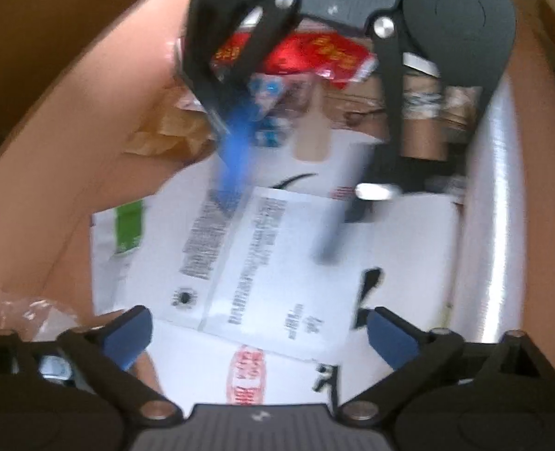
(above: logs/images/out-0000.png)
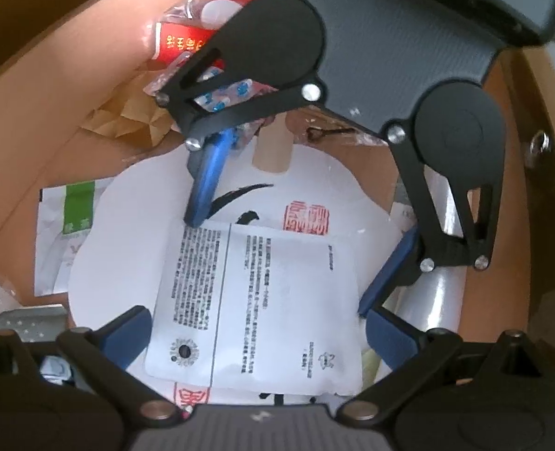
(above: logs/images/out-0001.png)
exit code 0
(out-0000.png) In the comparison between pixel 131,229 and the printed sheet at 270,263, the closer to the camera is the printed sheet at 270,263.
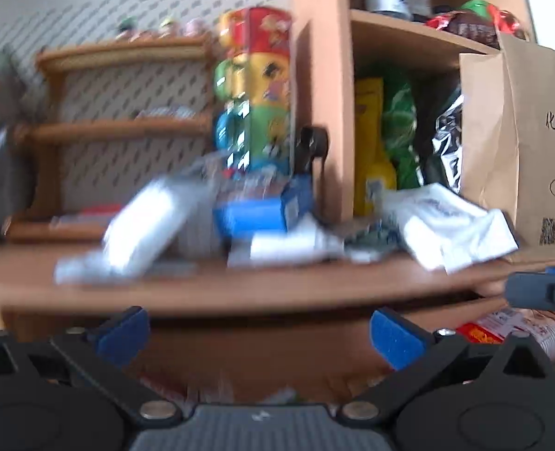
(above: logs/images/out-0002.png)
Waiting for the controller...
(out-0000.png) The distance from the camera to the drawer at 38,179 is 18.9 cm.
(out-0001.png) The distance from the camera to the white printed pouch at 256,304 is 17.9 cm.
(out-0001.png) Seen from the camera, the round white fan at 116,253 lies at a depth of 18.4 cm.
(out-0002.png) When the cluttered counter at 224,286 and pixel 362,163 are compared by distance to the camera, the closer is the cluttered counter at 224,286.
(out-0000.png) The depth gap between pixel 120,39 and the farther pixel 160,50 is 4.4 cm.
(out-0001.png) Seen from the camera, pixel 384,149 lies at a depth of 24.4 cm.
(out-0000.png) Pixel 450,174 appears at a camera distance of 11.0 cm.
